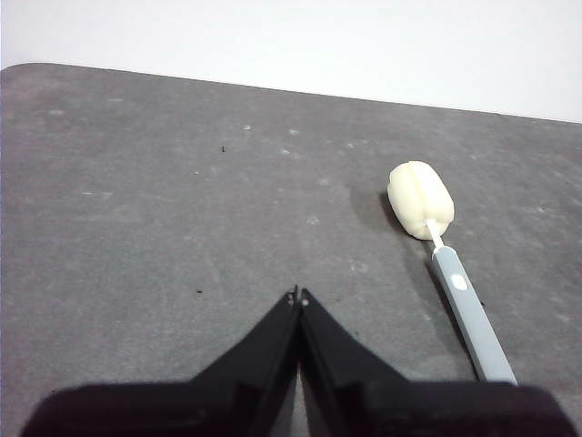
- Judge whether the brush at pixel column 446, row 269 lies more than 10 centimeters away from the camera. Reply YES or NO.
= YES
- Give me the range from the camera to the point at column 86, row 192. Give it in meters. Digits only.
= 0.371
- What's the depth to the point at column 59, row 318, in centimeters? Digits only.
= 25.5
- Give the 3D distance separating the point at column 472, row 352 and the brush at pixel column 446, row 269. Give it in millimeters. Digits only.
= 69
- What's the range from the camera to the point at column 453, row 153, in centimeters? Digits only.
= 58.1
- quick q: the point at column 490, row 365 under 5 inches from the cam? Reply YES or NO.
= NO
